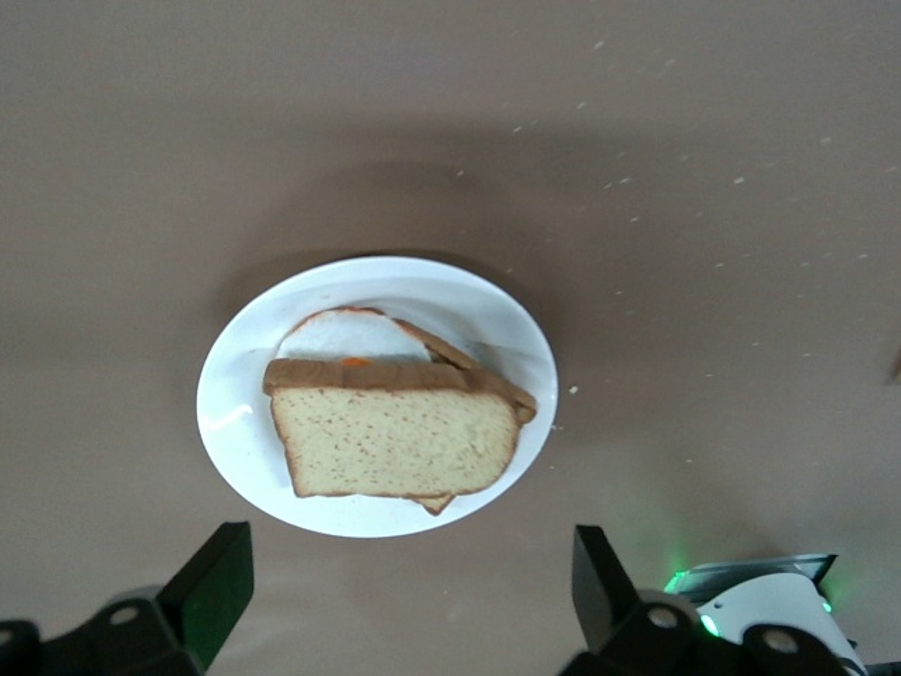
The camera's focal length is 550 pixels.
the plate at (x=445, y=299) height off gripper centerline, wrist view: 6.5 centimeters up
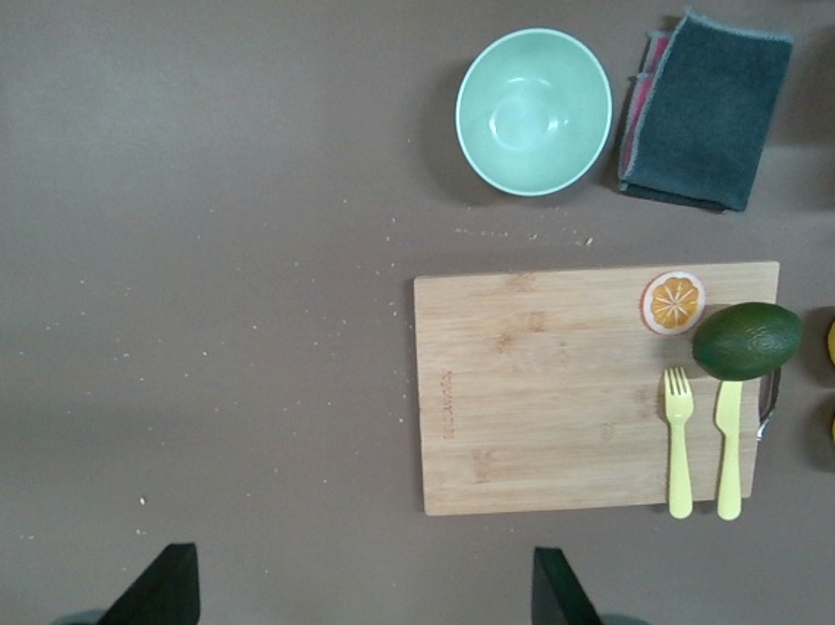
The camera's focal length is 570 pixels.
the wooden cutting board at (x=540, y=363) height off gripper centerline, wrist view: 1.0 centimeters up
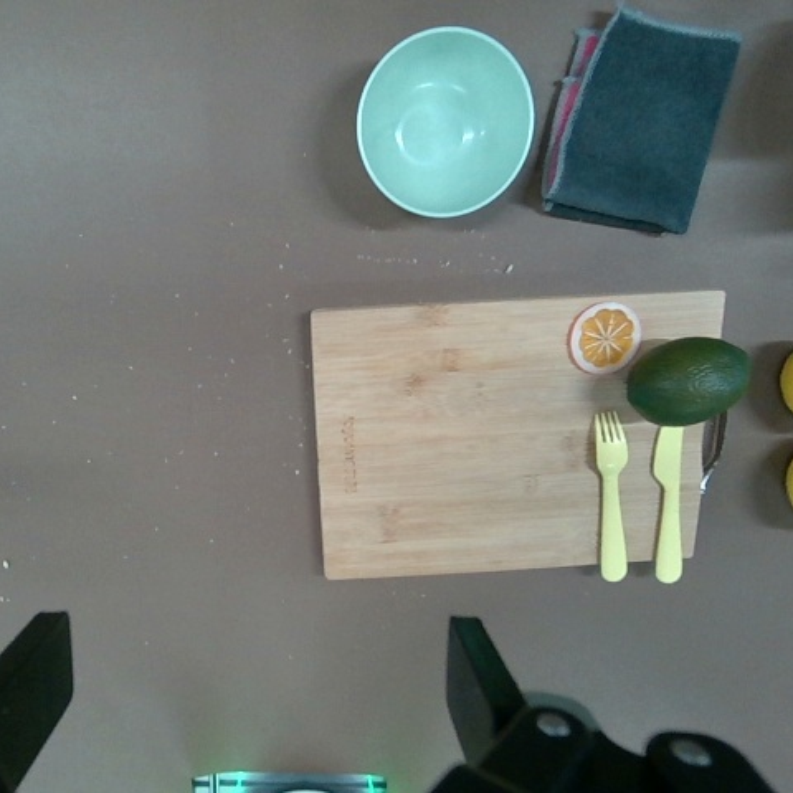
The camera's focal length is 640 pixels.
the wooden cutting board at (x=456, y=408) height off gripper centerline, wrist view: 1.0 centimeters up
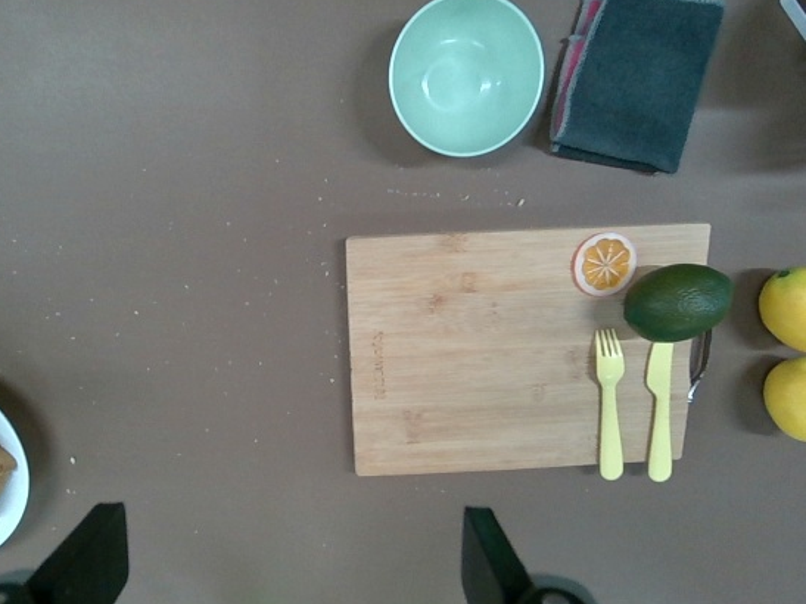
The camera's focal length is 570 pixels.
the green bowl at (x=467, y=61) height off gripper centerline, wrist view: 23.0 centimeters up
